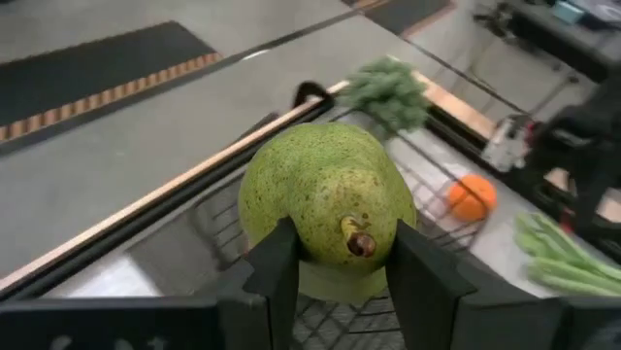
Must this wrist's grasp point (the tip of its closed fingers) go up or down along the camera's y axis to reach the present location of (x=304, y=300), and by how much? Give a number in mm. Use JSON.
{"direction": "down", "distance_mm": 127}

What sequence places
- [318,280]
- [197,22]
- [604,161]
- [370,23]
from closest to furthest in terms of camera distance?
[318,280], [604,161], [197,22], [370,23]

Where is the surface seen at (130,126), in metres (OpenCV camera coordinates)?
(-0.873, -0.243, 1.490)

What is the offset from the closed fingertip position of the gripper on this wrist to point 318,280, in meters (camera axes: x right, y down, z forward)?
(-0.008, 0.018, 0.004)

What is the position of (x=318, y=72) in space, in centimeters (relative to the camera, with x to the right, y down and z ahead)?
(3.6, -69.3, 206.8)

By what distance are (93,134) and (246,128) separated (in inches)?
27.32

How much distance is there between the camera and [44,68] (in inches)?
62.05

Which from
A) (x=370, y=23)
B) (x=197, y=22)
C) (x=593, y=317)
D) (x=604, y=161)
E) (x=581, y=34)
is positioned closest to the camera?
(x=593, y=317)

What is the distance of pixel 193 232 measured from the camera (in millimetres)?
393

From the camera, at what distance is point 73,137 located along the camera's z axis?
1388 mm

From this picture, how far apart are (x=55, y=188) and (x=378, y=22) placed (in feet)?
8.35

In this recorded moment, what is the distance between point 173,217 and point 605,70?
0.97 meters

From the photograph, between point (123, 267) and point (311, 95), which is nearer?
point (123, 267)

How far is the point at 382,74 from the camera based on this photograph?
48.6 cm

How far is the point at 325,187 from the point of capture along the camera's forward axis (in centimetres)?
9.4

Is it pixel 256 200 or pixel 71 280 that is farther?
pixel 71 280

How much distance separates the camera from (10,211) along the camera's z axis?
1143 mm

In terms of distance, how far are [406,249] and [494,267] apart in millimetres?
481

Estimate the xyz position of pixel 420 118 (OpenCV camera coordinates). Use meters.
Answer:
(0.174, -0.096, 0.507)

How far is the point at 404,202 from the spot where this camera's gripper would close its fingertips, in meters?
0.03

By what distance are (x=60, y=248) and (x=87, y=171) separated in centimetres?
119.0

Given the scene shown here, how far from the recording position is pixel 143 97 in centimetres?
161.1

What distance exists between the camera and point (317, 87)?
0.58 meters

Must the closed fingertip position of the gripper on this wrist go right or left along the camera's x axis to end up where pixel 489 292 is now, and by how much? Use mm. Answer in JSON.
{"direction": "right", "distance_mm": 23}

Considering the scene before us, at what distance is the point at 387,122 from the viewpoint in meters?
0.49

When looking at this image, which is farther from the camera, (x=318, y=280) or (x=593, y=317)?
(x=318, y=280)

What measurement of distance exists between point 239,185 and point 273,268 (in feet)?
1.30
